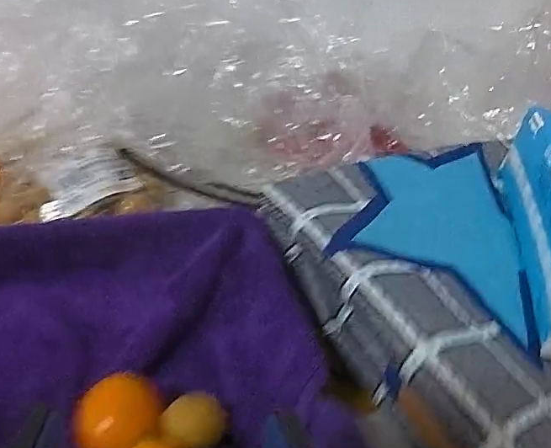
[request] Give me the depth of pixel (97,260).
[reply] approx. 25.9 centimeters
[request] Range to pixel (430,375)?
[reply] approx. 17.6 centimeters
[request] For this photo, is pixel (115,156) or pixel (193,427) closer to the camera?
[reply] pixel (193,427)
